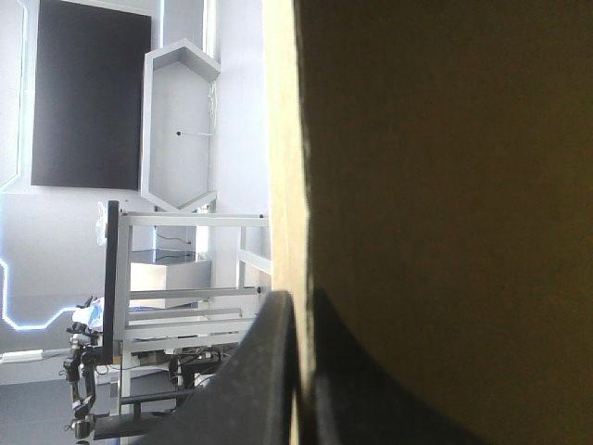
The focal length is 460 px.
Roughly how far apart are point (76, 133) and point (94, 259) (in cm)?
105.1

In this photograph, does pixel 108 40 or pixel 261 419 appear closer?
pixel 261 419

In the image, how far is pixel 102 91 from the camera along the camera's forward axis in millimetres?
3928

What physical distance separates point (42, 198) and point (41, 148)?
40.4 cm

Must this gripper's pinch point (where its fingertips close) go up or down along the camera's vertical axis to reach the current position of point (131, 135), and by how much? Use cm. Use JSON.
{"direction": "up", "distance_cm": 58.3}

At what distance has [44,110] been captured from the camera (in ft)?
12.34

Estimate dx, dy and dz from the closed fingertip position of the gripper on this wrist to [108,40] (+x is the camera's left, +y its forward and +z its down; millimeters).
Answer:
(1593, 3881, -1411)

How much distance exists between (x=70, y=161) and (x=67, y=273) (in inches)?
35.49

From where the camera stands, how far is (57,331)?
364.0cm

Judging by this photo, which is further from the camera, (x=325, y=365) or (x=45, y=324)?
(x=45, y=324)

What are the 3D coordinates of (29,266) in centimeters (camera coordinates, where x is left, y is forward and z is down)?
(207.9, 365.3, 52.9)

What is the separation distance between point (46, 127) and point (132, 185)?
80.4cm

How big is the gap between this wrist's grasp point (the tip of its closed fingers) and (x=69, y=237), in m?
4.04

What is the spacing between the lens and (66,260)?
370.1 centimetres

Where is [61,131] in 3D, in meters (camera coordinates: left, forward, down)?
(1.891, 3.783, -0.560)

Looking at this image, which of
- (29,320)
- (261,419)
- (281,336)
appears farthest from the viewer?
(29,320)

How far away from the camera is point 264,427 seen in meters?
0.06

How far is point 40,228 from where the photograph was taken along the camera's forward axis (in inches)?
145.57

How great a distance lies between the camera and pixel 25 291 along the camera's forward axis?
3633 mm

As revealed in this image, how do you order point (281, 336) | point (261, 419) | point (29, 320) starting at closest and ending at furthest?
point (261, 419)
point (281, 336)
point (29, 320)

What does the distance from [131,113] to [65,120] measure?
1.694 ft

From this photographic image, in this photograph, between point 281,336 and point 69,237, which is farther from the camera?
point 69,237

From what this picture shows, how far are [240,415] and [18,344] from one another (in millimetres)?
4279

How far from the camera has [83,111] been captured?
12.650 feet

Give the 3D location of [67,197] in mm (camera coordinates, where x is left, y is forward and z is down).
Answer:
(1838, 3764, -14)

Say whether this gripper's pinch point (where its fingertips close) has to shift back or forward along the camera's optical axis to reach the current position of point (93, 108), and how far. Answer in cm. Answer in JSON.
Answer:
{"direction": "forward", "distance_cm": 376.3}

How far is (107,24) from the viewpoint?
401.4 cm
